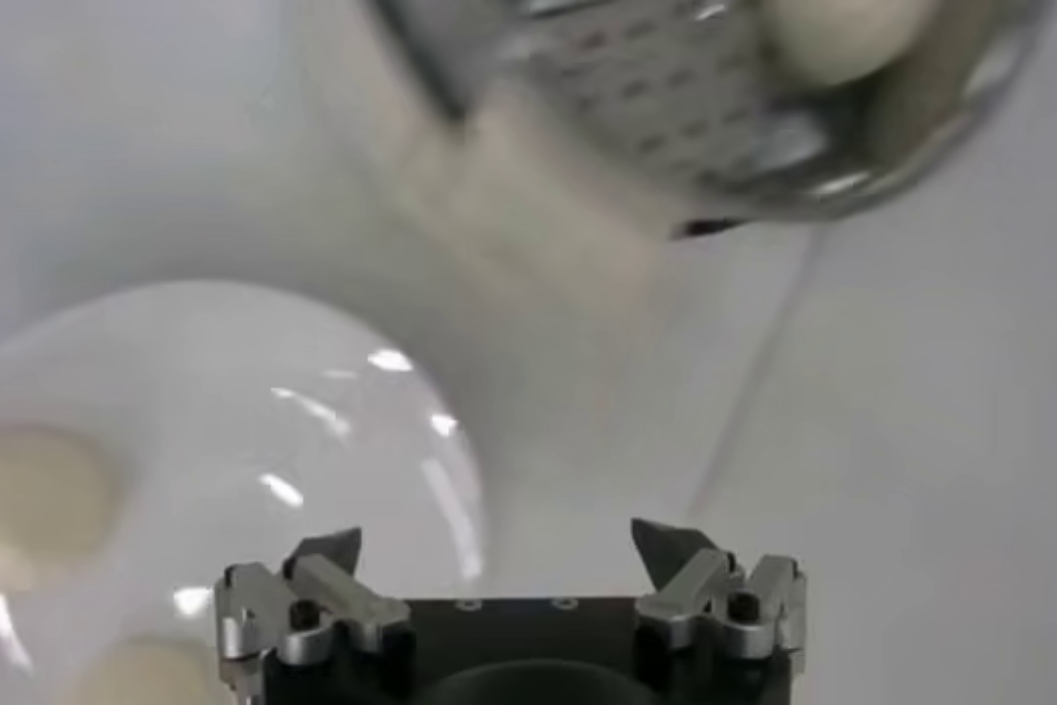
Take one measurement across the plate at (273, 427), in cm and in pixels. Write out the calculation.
True span: about 19.6 cm
Edges: (79, 307), (198, 640)
Apparent span = sqrt((198 - 79)^2 + (640 - 307)^2) = 354 px
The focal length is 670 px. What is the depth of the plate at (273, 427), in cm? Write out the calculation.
Distance from the camera = focal length * true span / apparent span = 670 * 19.6 / 354 = 37.1 cm
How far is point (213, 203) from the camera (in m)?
0.36
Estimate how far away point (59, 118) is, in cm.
32.7
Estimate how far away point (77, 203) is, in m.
0.33
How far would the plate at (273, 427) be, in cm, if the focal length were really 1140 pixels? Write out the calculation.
Distance from the camera = focal length * true span / apparent span = 1140 * 19.6 / 354 = 63.1 cm
